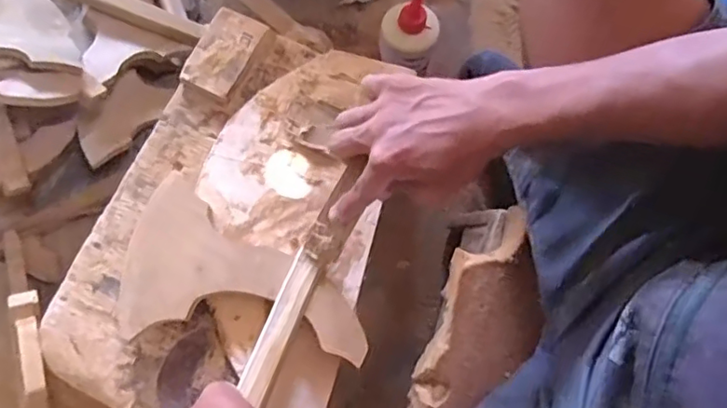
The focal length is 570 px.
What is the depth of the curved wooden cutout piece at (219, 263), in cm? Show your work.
Edge pixels: (116, 304), (364, 333)
Actual span ≈ 23.1 cm
Span in pixels = sqrt((364 - 116)^2 + (333 - 304)^2) = 250 px
Depth = focal length * actual span / span in pixels = 570 * 23.1 / 250 = 52.7 cm
